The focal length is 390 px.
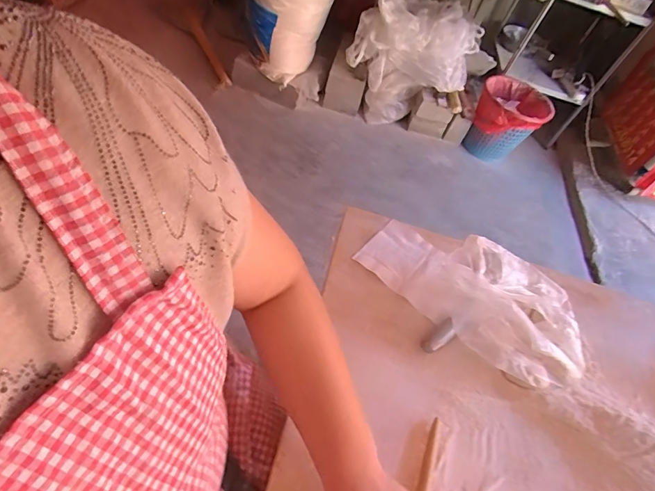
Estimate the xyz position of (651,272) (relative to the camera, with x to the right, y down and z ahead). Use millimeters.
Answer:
(845, 71, 1037)

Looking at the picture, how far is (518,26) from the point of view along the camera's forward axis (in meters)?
1.161

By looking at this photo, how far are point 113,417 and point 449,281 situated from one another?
0.388 m

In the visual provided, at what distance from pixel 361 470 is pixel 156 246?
0.869 ft

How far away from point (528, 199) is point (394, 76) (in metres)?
0.584

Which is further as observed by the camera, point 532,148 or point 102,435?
point 532,148

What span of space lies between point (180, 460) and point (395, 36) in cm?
113.0

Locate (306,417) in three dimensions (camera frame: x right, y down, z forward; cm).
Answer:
(-1.9, 15.2, 34.6)

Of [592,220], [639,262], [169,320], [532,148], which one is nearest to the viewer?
[169,320]

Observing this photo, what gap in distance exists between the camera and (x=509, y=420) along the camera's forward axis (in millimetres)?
444

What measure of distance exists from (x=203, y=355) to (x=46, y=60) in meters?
0.168

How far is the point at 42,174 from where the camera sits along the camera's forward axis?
147 millimetres

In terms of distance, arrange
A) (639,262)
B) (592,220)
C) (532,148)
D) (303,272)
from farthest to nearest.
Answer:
(532,148) > (592,220) > (639,262) > (303,272)

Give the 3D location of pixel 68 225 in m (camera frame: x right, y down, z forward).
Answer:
(-0.107, -0.008, 0.158)

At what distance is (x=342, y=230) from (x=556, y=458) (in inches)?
14.17

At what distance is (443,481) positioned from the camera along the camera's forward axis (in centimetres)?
40.8

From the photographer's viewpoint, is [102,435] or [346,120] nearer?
[102,435]

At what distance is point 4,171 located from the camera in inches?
5.60

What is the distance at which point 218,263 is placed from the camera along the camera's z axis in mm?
226

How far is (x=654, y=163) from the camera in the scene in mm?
1013

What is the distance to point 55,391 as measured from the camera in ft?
0.532

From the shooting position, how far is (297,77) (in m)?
1.291

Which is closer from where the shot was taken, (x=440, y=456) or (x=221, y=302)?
(x=221, y=302)
